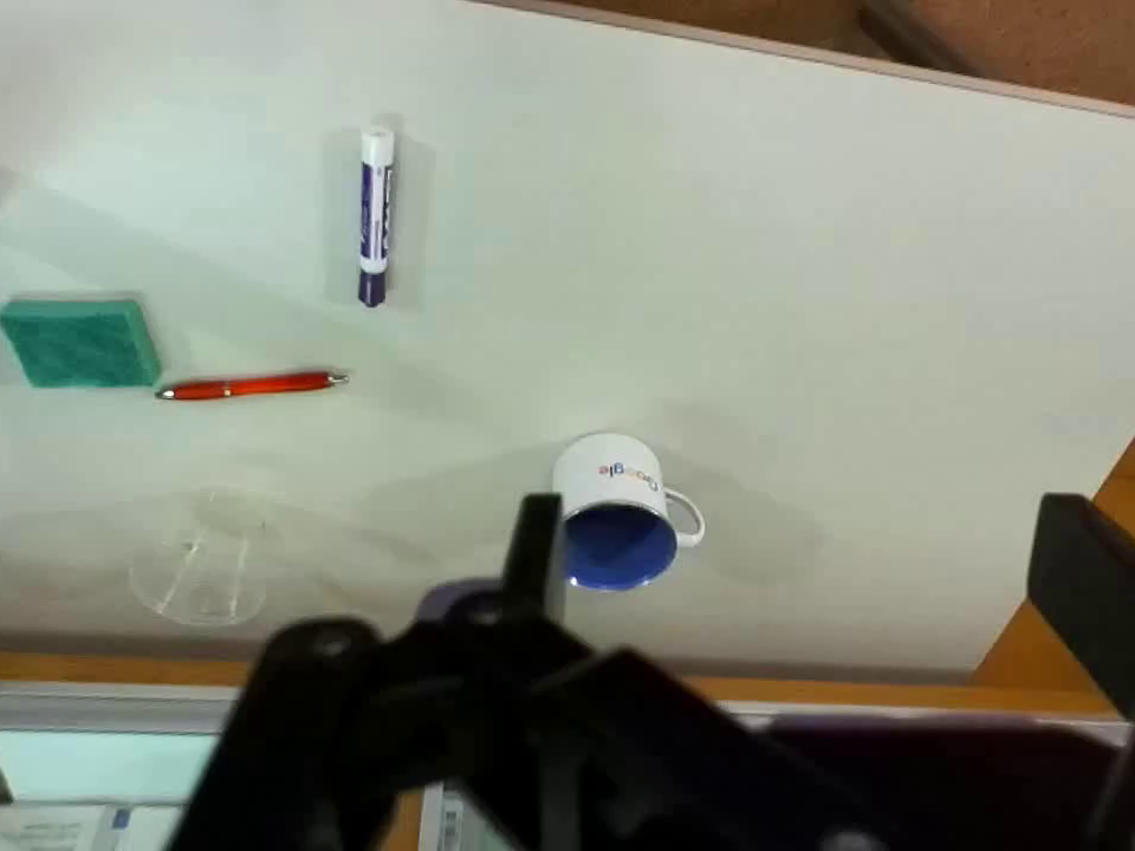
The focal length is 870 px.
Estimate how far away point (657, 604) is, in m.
0.833
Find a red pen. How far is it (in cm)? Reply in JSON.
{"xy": [297, 382], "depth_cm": 62.6}
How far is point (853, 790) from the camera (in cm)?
8.0
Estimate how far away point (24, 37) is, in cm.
47.7
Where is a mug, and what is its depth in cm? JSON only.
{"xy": [622, 541], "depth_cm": 70.1}
